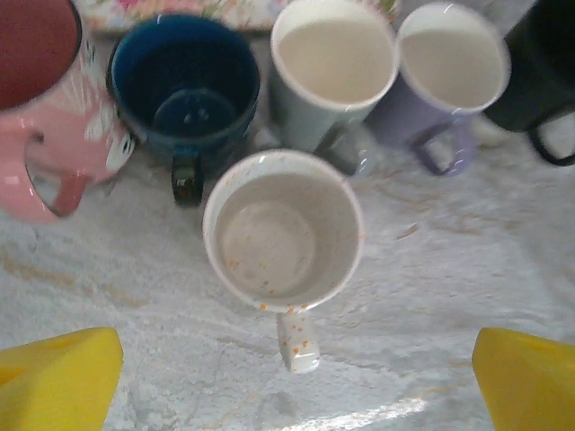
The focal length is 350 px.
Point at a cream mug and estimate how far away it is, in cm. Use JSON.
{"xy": [284, 233], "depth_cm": 28.9}
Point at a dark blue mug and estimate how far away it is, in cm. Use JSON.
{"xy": [184, 74], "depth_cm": 26.5}
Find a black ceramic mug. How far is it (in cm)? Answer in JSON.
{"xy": [537, 96], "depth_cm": 25.7}
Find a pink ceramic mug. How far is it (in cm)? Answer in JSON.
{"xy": [63, 132], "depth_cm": 19.0}
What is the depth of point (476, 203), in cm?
32.6
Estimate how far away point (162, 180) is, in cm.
28.1
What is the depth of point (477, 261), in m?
0.313
